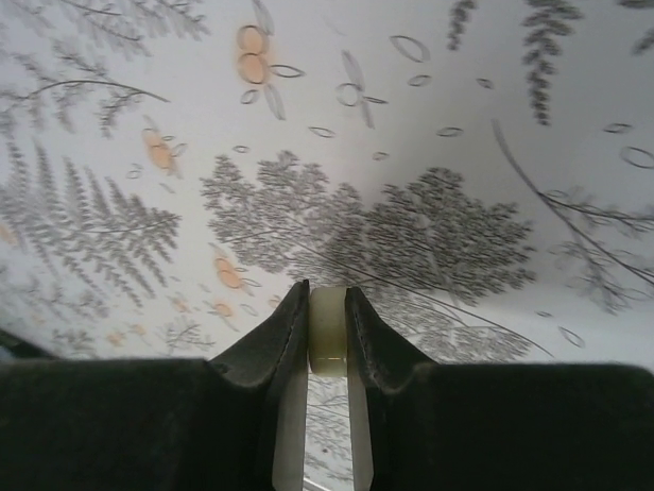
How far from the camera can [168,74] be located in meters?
0.140

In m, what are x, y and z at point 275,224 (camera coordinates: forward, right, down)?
(0.157, -0.019, -0.008)

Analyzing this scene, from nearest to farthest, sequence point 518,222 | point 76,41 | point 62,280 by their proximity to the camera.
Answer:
point 518,222 → point 76,41 → point 62,280

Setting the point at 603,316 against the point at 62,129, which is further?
the point at 62,129

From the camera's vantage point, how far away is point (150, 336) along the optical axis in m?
0.259

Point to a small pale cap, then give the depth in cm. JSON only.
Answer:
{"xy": [328, 332], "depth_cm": 13.2}

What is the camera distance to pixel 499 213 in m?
0.116

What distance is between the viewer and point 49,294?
0.966 ft

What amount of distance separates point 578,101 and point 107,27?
145 mm

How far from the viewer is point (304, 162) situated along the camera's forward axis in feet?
0.445

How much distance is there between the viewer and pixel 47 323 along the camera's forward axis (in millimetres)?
329

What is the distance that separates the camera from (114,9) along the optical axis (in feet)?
0.442

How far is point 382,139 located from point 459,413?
0.320ft

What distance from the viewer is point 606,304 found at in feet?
0.384

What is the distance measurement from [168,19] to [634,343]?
0.561 feet

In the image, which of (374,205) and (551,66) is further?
(374,205)

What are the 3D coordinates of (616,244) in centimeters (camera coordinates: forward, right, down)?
(10.7, 7.5, 0.0)

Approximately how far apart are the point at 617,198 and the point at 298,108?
8.9cm
